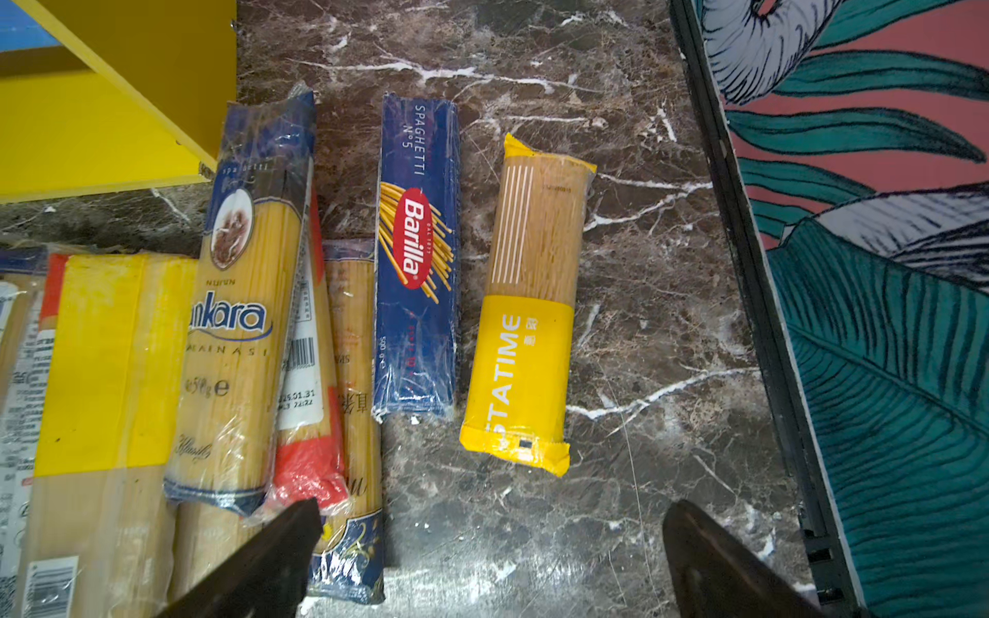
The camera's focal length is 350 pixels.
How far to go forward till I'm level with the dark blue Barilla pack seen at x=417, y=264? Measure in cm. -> It's 20.9 cm.
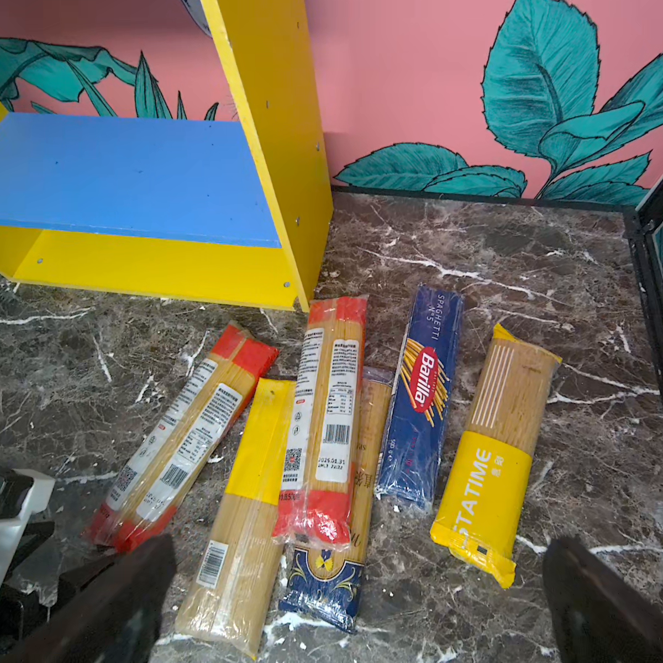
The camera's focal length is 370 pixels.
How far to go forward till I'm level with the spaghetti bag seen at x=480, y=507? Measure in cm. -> It's 22.1 cm.
